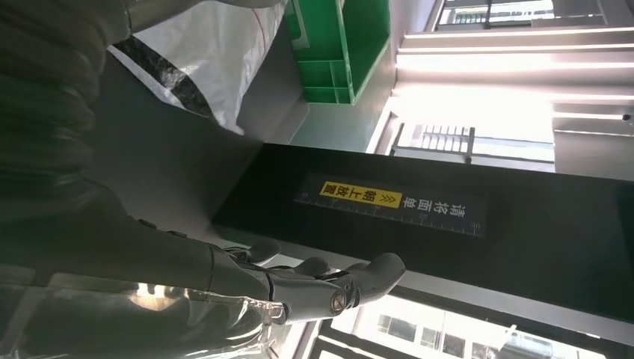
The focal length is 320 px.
Q: Determine the additional camera distance of the spot at (x=404, y=318) over the spot at (x=285, y=212).
A: 4092 mm
B: 1605 mm
C: 2563 mm
A: C
Q: Find the distance between the spot at (x=537, y=194) and the camera.
A: 134 mm
B: 307 mm
C: 203 mm
D: 89 mm
A: B
Q: Give the depth of the spot at (x=111, y=108) relative to the camera.
A: 1042 mm
B: 262 mm
C: 2078 mm
D: 522 mm
A: B
